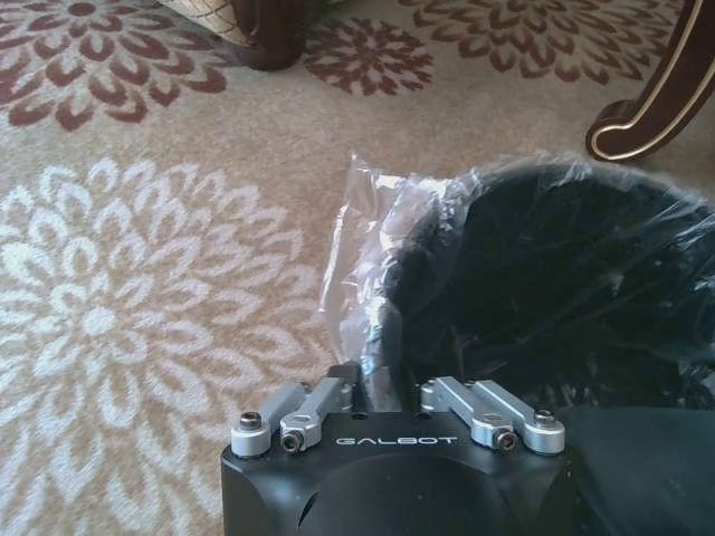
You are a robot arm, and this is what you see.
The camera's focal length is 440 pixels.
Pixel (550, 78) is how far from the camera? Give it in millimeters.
742
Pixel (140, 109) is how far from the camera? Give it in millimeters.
591
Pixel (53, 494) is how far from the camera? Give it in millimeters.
349
